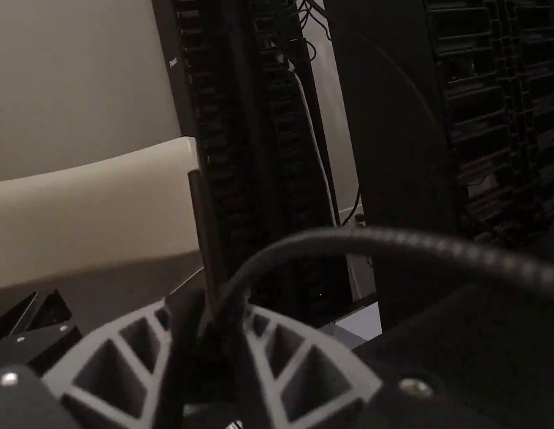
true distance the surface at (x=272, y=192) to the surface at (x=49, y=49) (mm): 657
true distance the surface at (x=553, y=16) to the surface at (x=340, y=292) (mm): 890
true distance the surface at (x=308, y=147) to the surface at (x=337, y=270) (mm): 366
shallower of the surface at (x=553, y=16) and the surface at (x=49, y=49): surface at (x=553, y=16)
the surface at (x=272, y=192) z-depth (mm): 1054
